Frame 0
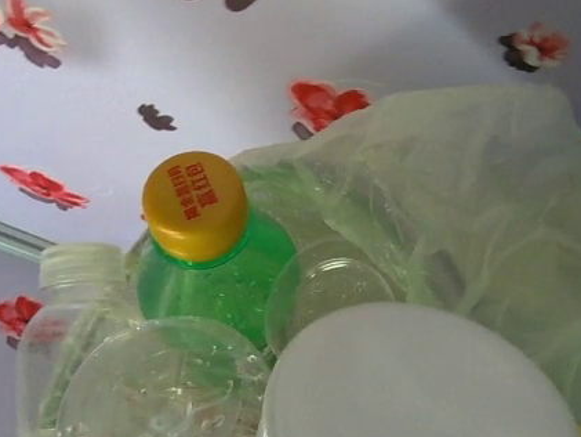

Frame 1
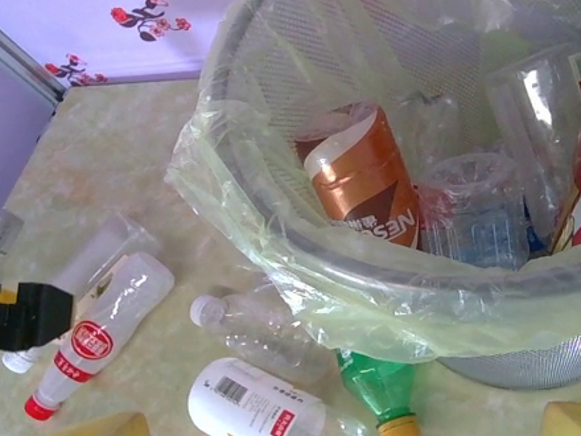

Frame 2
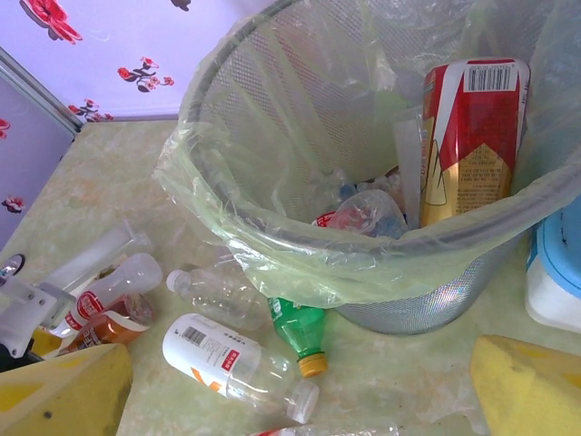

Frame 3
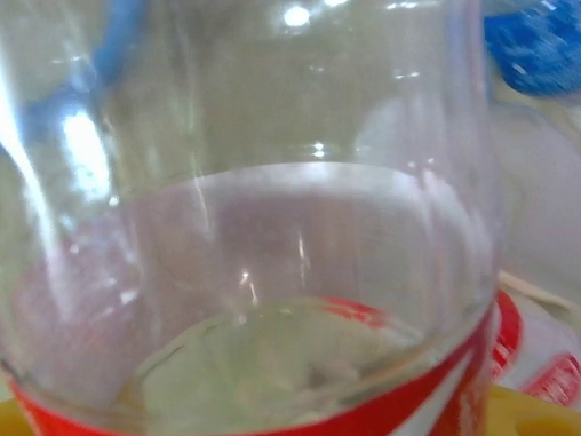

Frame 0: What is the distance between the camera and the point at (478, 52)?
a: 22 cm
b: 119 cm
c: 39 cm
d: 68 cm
c
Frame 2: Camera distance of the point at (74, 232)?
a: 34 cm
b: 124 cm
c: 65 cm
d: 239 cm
c
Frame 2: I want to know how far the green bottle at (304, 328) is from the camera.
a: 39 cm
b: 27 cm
a
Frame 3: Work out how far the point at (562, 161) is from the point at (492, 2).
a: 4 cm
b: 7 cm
b
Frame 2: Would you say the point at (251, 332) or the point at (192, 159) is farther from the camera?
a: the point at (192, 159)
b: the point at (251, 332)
b
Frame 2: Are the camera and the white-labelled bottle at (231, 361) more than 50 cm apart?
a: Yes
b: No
b
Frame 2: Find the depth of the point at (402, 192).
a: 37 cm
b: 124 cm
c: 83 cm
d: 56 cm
a
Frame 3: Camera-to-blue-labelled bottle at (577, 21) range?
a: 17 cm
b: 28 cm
a
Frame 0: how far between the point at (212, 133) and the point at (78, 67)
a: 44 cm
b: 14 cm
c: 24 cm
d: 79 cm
b
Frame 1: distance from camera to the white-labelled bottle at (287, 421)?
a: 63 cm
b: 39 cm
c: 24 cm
b
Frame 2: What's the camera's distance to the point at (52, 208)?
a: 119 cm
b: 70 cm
b
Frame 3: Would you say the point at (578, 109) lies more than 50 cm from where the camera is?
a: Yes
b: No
b
